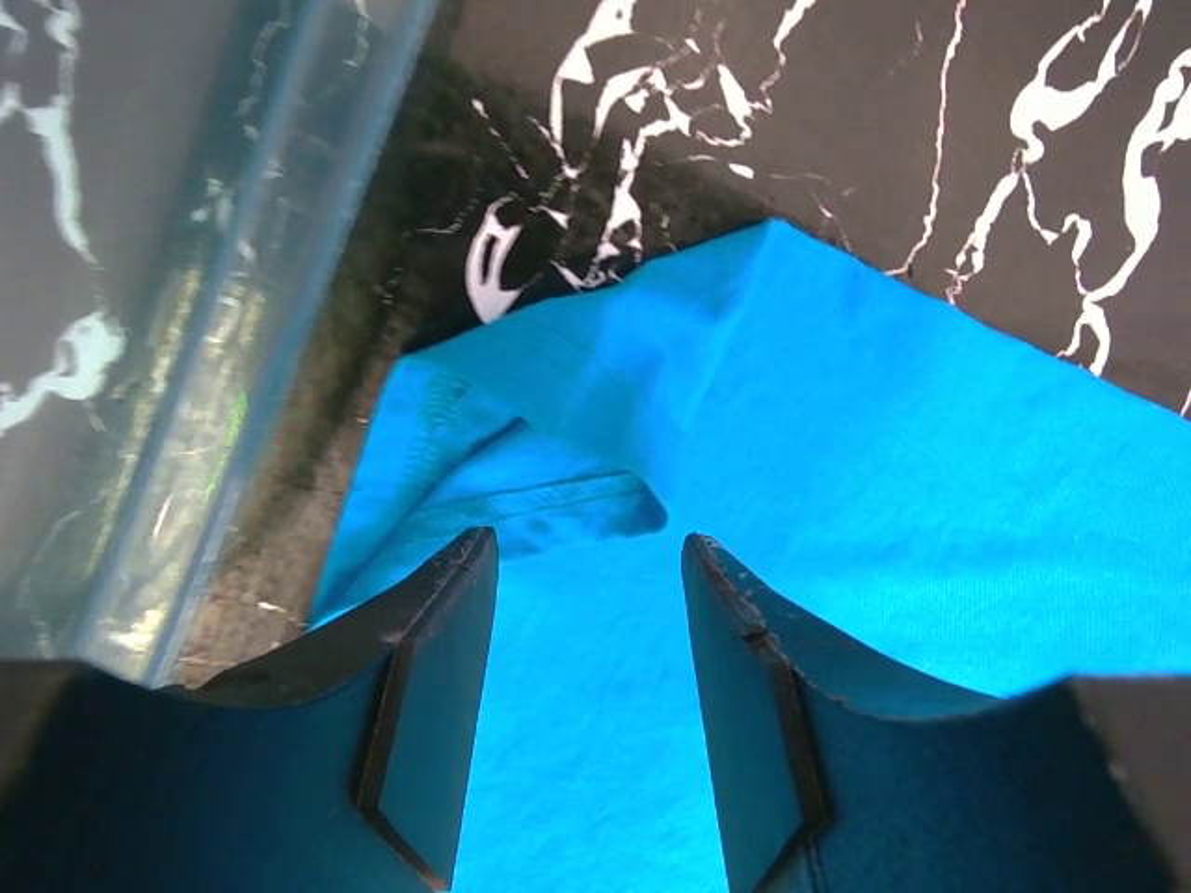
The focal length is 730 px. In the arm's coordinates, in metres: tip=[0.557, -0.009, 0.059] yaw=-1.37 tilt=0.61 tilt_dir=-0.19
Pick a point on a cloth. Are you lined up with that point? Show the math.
Cloth: pixel (964, 501)
Going straight down, the gripper lands at: (551, 484)
Gap right in the image ≈ 0.130 m
Gap up in the image ≈ -0.015 m
Image right, in the arm's axes = (cos(yaw), sin(yaw)) = (cos(-1.37), sin(-1.37)) = (0.199, -0.980)
Image up, in the arm's axes = (-sin(yaw), cos(yaw)) = (0.980, 0.199)
Move = gap right × image right + gap up × image up = 0.130 × (0.199, -0.980) + (-0.015) × (0.980, 0.199) = (0.011, -0.130) m
Target = tip + move = (0.557, -0.009) + (0.011, -0.130) = (0.568, -0.139) m
Length of the move = √(0.011² + (-0.130)²) = 0.130 m
Lined up (within 0.02 m)? 0.130 ≥ 0.02, so no
